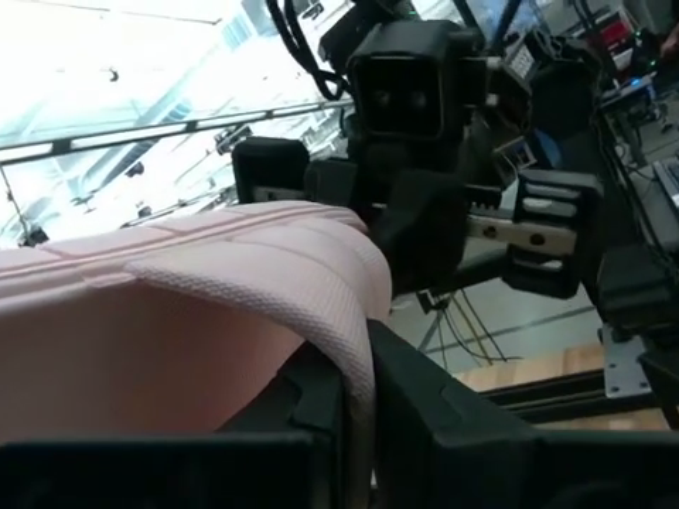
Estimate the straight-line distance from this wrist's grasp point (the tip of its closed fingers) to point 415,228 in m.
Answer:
0.100

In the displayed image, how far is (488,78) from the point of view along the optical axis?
0.700 feet

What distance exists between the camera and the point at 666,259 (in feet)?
1.730

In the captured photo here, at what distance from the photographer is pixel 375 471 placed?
82 millimetres

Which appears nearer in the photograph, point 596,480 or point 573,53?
point 596,480

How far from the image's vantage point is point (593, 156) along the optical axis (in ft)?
1.719

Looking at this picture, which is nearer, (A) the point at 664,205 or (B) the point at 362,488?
(B) the point at 362,488

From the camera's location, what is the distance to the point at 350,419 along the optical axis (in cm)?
7.9

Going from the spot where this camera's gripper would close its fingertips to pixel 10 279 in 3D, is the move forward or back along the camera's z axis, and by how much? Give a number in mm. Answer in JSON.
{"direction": "back", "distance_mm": 27}

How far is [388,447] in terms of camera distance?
0.248ft

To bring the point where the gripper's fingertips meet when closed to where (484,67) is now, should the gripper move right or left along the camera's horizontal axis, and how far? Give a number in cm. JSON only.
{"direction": "right", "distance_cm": 6.2}

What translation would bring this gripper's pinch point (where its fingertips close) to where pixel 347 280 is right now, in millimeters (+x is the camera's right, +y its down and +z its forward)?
(-1, -14, -5)

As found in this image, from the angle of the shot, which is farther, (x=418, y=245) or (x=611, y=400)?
(x=611, y=400)

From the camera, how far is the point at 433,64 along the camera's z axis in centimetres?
20.3

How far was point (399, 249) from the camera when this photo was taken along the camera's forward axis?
197 millimetres

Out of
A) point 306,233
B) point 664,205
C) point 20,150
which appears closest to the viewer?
point 306,233

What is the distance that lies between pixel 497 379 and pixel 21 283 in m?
0.779

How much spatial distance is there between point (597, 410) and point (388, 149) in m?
0.519

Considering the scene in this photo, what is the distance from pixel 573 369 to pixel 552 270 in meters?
0.544

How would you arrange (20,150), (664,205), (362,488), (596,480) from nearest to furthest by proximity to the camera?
1. (596,480)
2. (362,488)
3. (664,205)
4. (20,150)

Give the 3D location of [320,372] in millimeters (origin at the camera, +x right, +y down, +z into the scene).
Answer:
(-3, 20, 76)

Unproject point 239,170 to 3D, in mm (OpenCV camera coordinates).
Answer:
(-58, -48, 261)

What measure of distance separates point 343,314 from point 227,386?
0.217 ft

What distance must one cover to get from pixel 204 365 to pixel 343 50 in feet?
0.729

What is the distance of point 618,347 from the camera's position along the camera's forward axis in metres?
0.644

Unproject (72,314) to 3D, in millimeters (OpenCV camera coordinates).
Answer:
(-56, 13, 92)

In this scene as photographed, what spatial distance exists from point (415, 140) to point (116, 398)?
177mm
